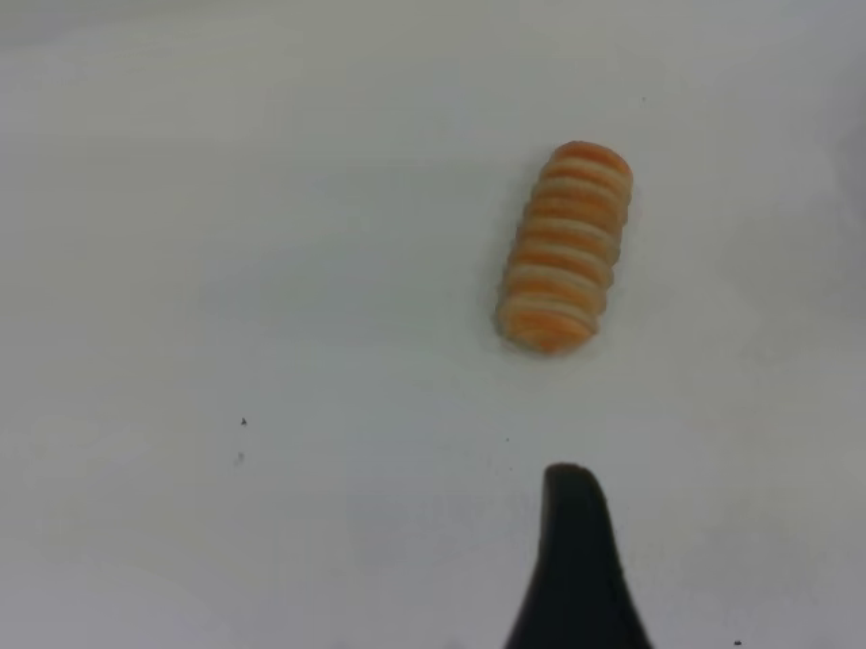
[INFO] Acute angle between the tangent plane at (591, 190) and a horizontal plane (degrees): 6
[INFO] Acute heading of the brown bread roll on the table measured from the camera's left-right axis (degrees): 72
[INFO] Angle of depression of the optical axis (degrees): 65
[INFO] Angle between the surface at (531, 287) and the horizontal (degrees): 23
